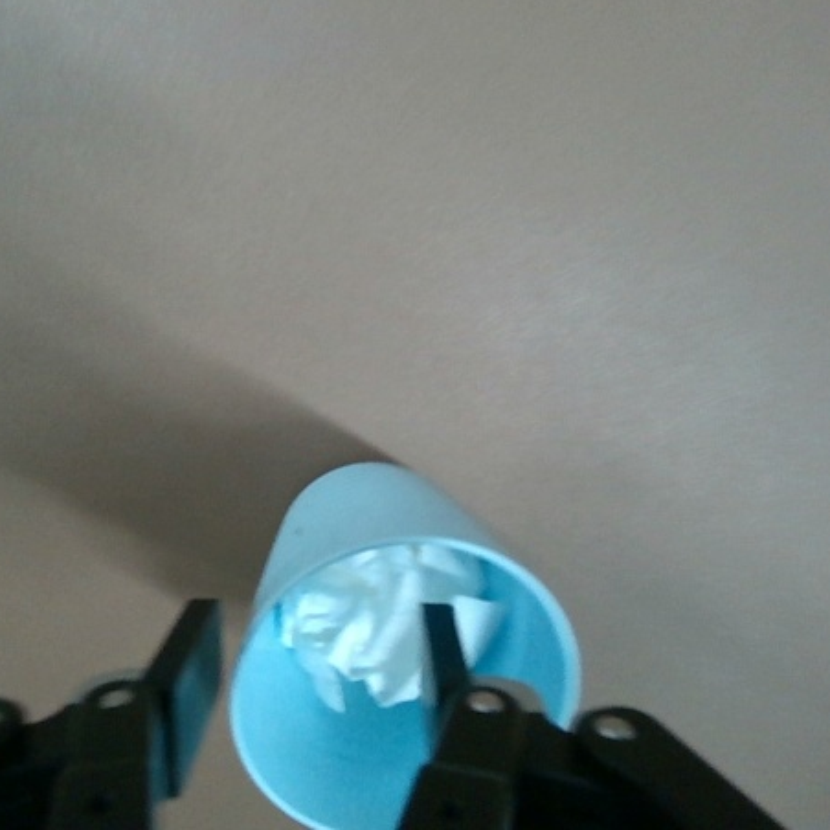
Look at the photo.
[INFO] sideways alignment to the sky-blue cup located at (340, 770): 0.005m right
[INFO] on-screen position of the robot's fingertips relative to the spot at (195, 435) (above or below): below
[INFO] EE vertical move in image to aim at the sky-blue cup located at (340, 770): down
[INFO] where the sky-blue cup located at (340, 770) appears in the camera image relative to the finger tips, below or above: below
